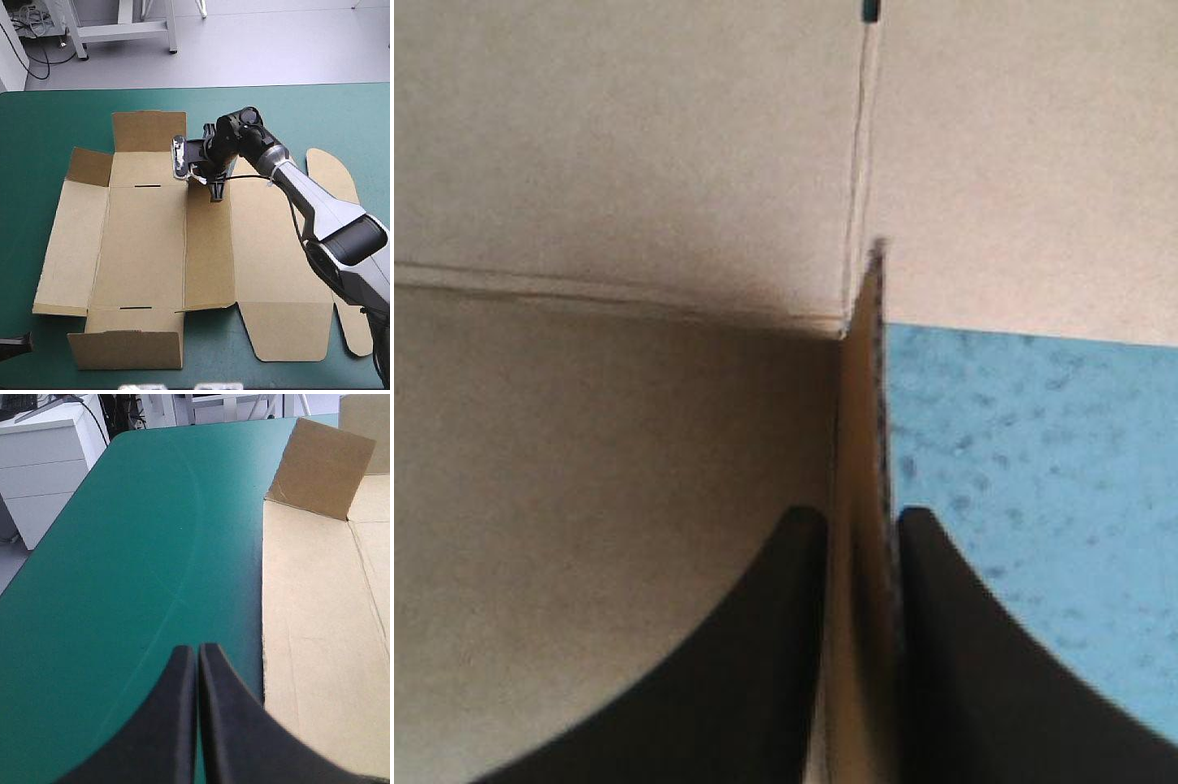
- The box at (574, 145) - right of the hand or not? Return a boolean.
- false
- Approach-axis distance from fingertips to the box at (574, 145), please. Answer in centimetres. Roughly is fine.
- about 6 cm
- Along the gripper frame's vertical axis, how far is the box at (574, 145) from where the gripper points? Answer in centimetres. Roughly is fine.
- 6 cm up
